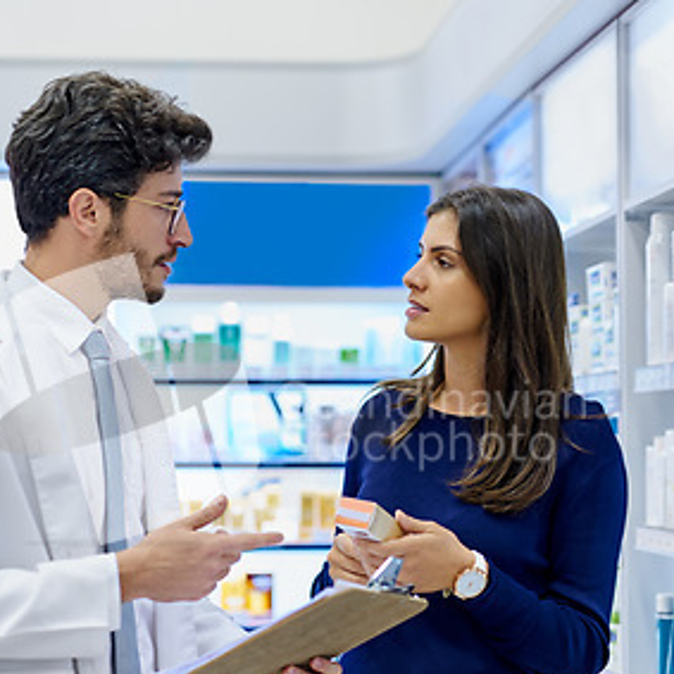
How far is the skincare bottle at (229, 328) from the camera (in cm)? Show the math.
Edge pixels: (228, 302), (230, 361)
Real size ≈ 26.1 cm
Size in the image = √((230 - 228)² + (361 - 302)²) = 59 px
Focal length ≈ 1280 px
Distance = focal length · real size / size in the image = 1280 · 26.1 / 59 = 566.2 cm
